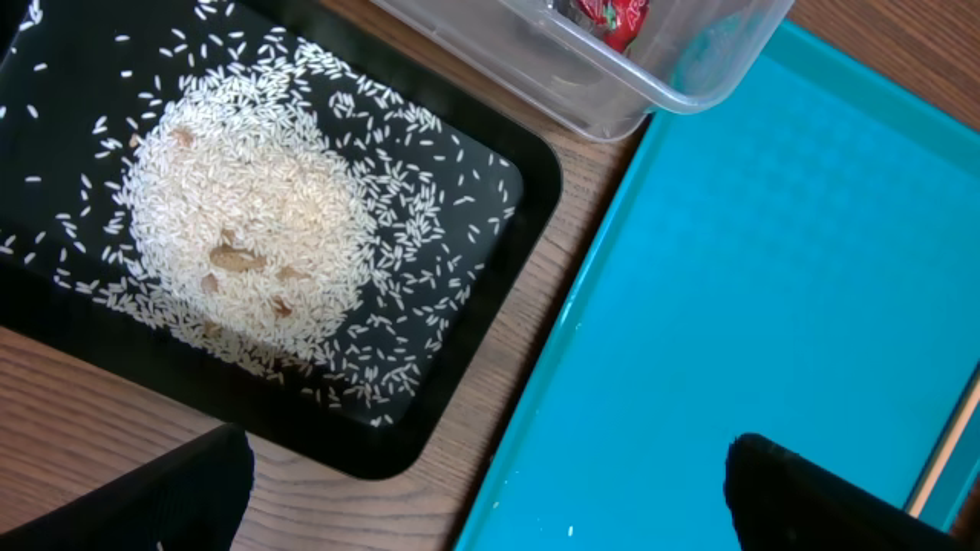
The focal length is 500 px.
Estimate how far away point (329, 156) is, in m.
0.254
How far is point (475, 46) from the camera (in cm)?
25.4
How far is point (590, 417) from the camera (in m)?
0.293
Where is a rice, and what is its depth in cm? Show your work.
Pixel: (245, 230)
Opposite edges: (148, 140), (358, 290)
Size in the image = sqrt((358 - 148)^2 + (290 - 140)^2) = 258 px
Real size: about 12.5 cm
Distance = focal length * real size / size in the image = 500 * 12.5 / 258 = 24.2 cm
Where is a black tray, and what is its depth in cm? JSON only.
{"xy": [401, 440], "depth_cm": 26.8}
